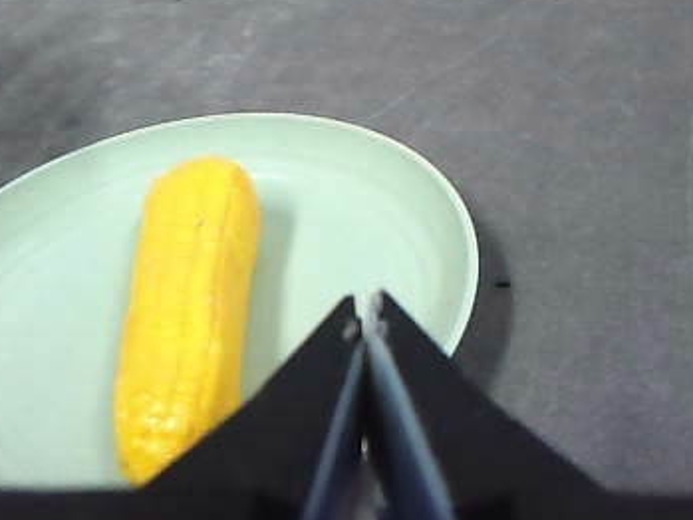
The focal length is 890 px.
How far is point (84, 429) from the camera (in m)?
0.276
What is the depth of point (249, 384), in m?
0.283
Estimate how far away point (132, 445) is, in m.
0.235
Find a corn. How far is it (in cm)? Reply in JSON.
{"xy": [177, 386], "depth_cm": 24.4}
